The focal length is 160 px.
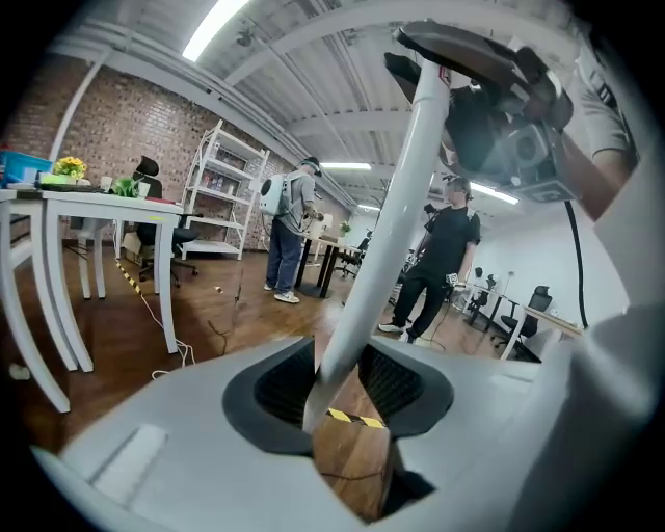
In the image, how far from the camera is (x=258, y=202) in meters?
3.206

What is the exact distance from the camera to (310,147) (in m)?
3.545

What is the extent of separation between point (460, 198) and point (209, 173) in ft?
11.573

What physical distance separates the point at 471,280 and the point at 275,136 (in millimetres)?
6155

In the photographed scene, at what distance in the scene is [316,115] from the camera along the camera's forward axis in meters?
2.399

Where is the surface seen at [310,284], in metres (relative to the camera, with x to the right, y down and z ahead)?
(-0.374, 0.383, 2.491)

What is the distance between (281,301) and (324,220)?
49.98 inches

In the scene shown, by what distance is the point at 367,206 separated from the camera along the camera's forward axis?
5363 mm

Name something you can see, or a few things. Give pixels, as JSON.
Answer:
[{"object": "slanting white pole", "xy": [394, 234]}]

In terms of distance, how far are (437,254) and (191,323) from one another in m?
2.048

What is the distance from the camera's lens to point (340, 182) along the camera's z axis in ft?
17.643

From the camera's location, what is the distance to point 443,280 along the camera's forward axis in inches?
48.36

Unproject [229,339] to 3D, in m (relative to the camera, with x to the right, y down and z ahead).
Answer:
(-0.690, 0.523, 0.863)

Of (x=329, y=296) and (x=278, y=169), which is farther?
(x=278, y=169)

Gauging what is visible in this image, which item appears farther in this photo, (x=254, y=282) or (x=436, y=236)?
(x=254, y=282)

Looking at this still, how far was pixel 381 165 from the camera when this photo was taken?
3.722 m

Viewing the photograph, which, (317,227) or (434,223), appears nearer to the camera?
(434,223)

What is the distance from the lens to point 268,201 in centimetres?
141.7
